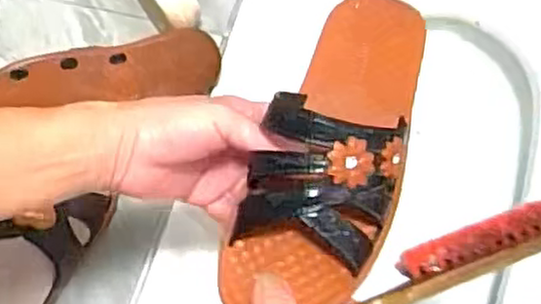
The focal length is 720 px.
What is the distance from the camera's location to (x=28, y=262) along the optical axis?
0.60m

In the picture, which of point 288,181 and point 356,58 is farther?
point 356,58

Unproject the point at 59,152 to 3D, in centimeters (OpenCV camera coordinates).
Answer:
(-11.5, 0.0, 39.2)

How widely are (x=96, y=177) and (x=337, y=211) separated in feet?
0.45

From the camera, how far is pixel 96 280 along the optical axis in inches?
26.19

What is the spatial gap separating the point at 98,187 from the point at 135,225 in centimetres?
28.5

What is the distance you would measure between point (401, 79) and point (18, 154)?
0.772ft

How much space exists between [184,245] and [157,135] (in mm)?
279

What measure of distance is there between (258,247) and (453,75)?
493 mm

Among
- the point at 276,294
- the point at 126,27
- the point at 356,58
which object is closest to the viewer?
the point at 276,294

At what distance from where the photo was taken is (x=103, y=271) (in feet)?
2.20

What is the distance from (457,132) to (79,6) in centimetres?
45.3

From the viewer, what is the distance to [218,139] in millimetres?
417

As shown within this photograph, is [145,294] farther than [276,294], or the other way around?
[145,294]

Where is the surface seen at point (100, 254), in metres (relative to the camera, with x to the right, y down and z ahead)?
(-0.161, 0.098, 0.680)

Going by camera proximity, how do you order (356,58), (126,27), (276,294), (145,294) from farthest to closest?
(126,27) → (145,294) → (356,58) → (276,294)

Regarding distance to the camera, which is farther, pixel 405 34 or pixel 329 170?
pixel 405 34

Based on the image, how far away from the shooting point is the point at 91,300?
65.6 centimetres

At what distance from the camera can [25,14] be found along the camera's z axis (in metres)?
0.79

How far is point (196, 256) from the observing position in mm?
668

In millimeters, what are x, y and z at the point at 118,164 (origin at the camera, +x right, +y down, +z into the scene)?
(-87, 7, 409)

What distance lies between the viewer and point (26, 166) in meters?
0.38

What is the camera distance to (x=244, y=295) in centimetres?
40.2
